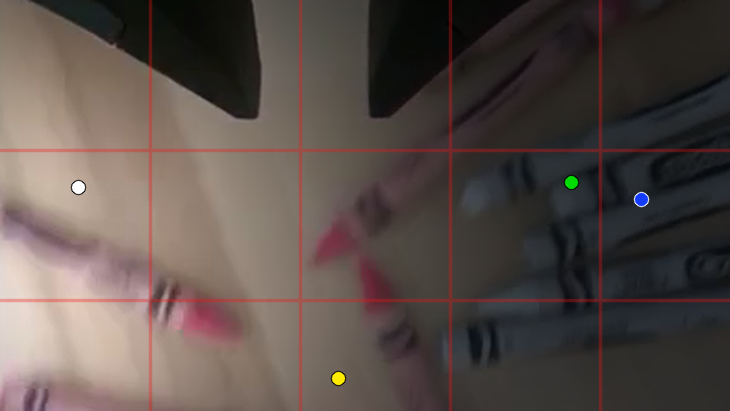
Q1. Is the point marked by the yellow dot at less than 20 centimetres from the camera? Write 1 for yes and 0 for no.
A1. 1

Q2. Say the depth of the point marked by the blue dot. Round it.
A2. Its depth is about 13 centimetres.

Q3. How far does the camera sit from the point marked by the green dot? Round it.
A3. Depth: 13 centimetres.

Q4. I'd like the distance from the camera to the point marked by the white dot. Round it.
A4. About 16 centimetres.

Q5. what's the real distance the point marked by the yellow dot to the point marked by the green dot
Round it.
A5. approx 7 centimetres

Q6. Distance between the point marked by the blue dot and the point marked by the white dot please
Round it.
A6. About 14 centimetres, straight-line.

